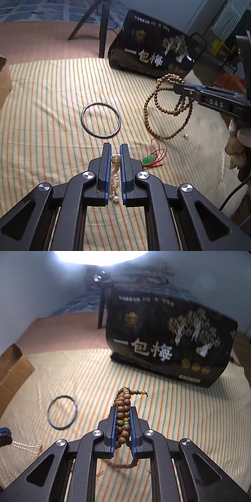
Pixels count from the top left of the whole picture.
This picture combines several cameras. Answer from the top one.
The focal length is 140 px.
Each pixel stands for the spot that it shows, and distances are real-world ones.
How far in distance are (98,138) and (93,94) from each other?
9.2 centimetres

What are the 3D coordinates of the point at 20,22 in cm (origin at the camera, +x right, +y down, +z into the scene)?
(-36.9, -35.7, 29.4)

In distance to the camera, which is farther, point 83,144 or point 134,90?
point 134,90

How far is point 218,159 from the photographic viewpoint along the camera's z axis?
0.322 m

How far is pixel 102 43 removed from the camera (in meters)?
0.323

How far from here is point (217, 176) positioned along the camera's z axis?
28.8 cm

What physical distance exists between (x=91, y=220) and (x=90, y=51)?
38.0cm

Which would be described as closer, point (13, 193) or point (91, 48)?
point (13, 193)

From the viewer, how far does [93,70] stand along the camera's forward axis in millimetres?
295

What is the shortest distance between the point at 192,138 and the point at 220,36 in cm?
210.2

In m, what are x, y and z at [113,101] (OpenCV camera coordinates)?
(-0.023, -0.046, 0.273)

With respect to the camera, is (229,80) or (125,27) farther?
(229,80)

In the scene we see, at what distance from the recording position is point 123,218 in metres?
0.173

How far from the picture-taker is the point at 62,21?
38.0 centimetres

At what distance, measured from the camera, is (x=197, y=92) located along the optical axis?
17.9 cm

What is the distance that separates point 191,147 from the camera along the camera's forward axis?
0.299m

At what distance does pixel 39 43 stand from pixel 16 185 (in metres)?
0.346

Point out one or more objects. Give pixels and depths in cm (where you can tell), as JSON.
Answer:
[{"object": "striped cloth", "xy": [40, 127], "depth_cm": 18.8}, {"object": "pearl necklace", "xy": [115, 169]}, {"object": "black printed bag", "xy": [153, 55], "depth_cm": 32.2}, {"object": "tripod", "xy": [101, 23], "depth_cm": 28.9}, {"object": "dark bangle", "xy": [101, 120]}]
